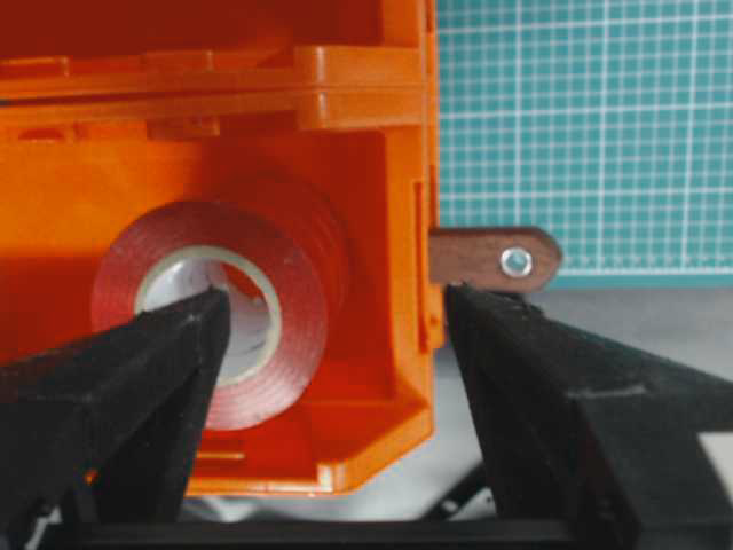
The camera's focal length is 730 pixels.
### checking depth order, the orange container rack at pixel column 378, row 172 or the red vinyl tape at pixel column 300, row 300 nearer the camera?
the red vinyl tape

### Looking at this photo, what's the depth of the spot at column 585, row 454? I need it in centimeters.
about 9.2cm

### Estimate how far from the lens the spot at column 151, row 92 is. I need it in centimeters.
about 17.6cm

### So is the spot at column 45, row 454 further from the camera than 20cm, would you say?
nope

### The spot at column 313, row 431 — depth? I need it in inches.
about 8.3in

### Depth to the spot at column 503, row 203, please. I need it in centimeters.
about 46.0cm

